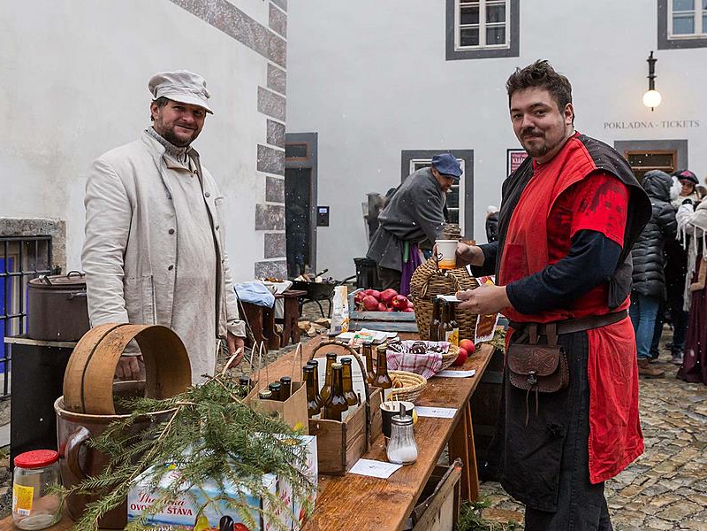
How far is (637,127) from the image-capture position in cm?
1167

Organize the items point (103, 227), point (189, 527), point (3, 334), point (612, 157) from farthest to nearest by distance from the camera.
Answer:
point (3, 334), point (103, 227), point (612, 157), point (189, 527)

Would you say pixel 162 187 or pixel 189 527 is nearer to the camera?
pixel 189 527

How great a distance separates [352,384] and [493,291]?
0.56 meters

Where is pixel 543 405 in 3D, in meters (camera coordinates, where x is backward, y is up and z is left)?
(-2.37, -0.45, -0.61)

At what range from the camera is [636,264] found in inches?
271

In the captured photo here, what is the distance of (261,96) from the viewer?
25.0 ft

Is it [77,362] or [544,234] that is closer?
[77,362]

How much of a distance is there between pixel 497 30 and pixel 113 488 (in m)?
12.0

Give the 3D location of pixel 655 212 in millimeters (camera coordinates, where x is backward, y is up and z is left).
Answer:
(-6812, 487, -2792)

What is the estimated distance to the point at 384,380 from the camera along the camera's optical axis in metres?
2.64

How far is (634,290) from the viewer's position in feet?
22.6

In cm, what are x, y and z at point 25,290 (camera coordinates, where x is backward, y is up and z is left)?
(-480, -17, 218)

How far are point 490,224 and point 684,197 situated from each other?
9.38ft

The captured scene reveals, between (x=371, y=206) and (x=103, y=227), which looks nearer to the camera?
(x=103, y=227)

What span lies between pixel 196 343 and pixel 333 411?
3.89ft

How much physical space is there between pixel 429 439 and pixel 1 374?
137 inches

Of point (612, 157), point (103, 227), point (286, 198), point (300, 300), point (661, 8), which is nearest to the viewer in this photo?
point (612, 157)

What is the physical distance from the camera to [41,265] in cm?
483

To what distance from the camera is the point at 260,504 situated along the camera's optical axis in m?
1.36

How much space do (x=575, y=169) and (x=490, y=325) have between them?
6.28ft

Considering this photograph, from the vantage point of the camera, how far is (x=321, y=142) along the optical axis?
42.7ft

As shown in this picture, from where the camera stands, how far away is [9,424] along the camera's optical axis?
4542mm
